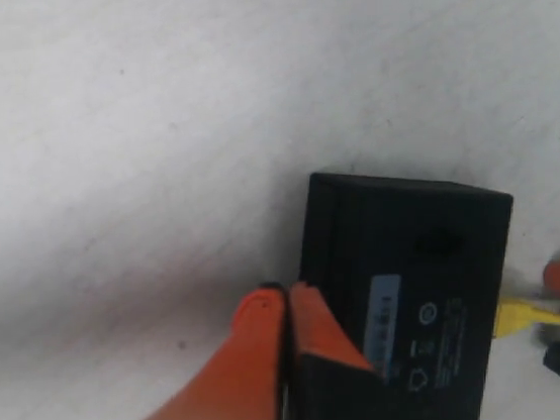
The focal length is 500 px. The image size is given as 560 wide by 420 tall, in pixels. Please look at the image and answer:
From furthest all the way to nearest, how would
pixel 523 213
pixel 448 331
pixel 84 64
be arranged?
pixel 523 213 > pixel 448 331 > pixel 84 64

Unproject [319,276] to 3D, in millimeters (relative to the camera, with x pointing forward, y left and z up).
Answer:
(124, -10, -16)

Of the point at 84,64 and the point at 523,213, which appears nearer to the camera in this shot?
the point at 84,64

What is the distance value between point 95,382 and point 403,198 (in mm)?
84

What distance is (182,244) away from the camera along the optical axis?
0.124 m

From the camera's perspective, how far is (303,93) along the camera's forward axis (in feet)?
0.429

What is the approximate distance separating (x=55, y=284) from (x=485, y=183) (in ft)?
0.442

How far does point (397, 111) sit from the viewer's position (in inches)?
5.75

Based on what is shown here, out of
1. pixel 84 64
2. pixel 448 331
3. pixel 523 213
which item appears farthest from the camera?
pixel 523 213

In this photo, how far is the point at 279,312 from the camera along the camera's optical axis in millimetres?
100

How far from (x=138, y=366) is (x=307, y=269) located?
4.8 centimetres

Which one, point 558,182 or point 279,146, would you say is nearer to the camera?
point 279,146

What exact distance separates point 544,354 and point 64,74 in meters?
0.192

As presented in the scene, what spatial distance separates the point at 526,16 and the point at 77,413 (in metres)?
0.176

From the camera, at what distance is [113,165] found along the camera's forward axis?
112mm

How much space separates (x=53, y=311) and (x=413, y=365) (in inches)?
3.35

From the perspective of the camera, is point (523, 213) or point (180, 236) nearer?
point (180, 236)

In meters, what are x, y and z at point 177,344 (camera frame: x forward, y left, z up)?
(0.128, 0.026, -0.034)

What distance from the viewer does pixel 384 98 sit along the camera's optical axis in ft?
0.469

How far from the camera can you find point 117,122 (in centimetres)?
11.1

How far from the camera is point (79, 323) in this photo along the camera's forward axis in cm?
11.6

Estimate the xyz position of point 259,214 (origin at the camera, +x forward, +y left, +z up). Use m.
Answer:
(0.132, 0.005, -0.001)

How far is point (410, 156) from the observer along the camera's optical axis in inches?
5.97
